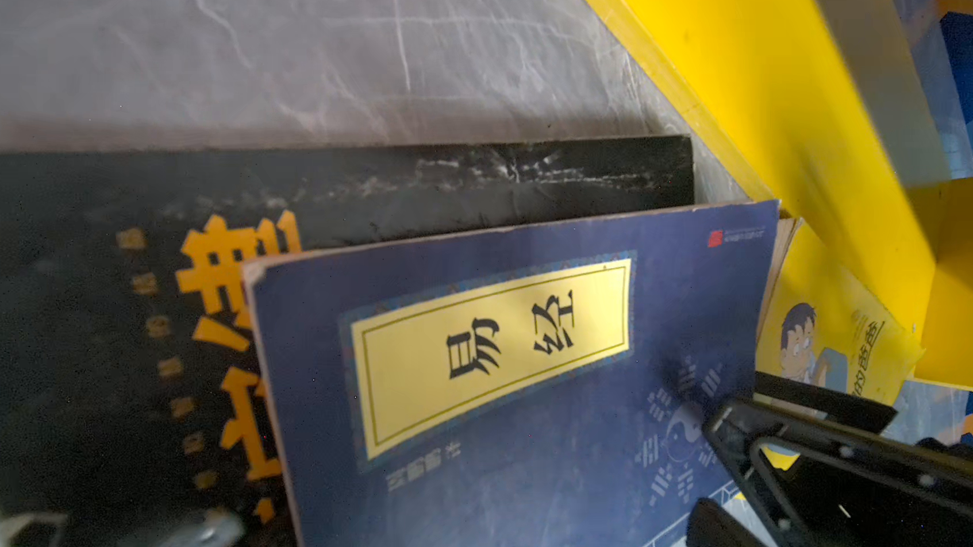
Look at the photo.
[request] If a robot correctly reported which side of the black book near (72, 333) the navy book near (502, 488) is on, what did it report, right or left?
[reply] right
[request] Picture this frame reflected across its vertical center line. On which side of the black book near (72, 333), left or right, does the navy book near (502, 488) land?
[reply] left
[request] With equal real widths, which would appear wider in the image: the navy book near (502, 488) or the black book near (72, 333)?
[reply] the black book
[request] In OpenGL-style texture coordinates with v = 0 at the bottom of the image, which has the smaller v, the navy book near (502, 488) or the black book near (72, 333)?
[reply] the navy book
[request] For the black book near (72, 333) and the navy book near (502, 488) to be equally far from the camera by moving only the black book near (72, 333), should the black book near (72, 333) go toward the camera or away from the camera?
[reply] away from the camera
